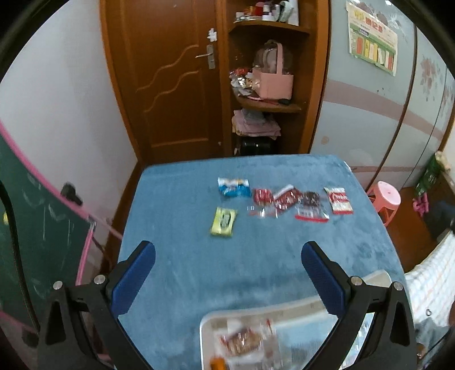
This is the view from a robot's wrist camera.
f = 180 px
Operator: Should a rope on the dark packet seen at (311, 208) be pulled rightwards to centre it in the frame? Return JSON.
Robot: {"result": "no"}
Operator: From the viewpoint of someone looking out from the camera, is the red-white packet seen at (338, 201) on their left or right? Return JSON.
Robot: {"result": "right"}
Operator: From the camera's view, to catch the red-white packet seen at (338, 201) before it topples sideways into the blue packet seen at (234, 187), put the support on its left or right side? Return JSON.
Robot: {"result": "left"}
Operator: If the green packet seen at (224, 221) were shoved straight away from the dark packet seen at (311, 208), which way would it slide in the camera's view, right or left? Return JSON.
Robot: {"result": "left"}
